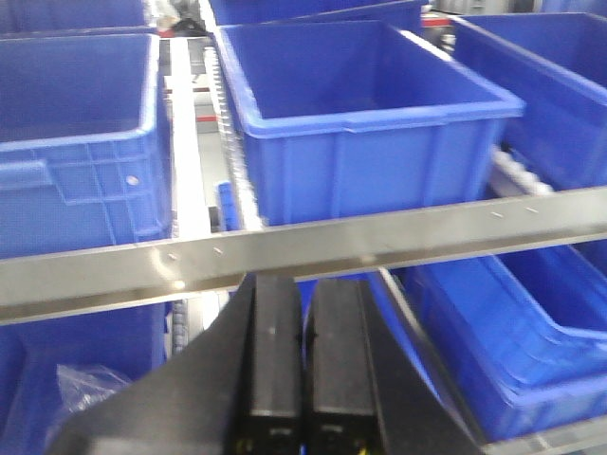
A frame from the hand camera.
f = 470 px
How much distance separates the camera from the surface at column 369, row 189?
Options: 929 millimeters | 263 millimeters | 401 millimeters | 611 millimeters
611 millimeters

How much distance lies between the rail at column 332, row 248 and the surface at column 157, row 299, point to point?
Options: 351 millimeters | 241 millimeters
241 millimeters

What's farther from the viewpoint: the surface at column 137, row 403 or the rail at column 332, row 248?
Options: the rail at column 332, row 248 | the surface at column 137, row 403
the rail at column 332, row 248

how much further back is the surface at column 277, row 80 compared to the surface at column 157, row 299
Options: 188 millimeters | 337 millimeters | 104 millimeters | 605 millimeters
337 millimeters

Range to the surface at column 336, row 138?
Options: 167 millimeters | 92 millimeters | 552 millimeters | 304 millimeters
552 millimeters

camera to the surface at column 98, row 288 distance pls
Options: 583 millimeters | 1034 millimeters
583 millimeters

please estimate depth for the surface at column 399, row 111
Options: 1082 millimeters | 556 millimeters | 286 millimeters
556 millimeters

